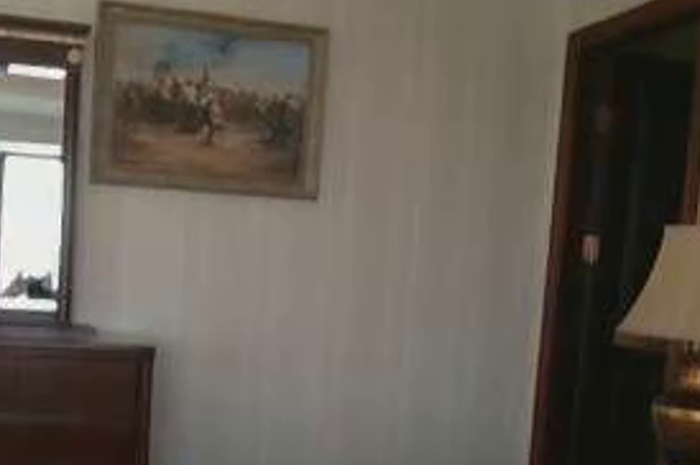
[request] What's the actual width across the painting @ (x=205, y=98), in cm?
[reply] I'd say 80.2cm.
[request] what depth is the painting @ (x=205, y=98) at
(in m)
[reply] Estimated at 3.527m.
